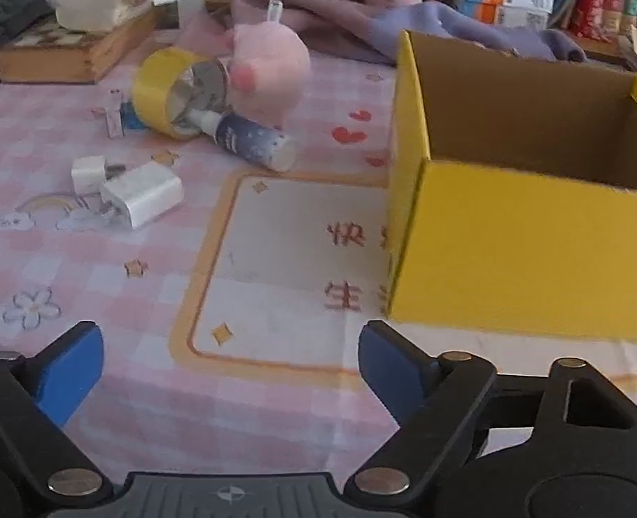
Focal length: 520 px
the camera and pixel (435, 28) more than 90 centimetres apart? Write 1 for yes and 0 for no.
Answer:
0
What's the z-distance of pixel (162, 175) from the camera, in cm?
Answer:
38.4 centimetres
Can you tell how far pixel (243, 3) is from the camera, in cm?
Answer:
61.8 centimetres
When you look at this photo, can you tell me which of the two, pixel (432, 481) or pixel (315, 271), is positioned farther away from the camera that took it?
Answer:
pixel (315, 271)
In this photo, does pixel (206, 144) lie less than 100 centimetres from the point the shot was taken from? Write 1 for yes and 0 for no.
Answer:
1
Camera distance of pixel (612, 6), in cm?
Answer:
72.9 centimetres
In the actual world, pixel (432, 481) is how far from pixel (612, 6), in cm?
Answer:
94.8 centimetres
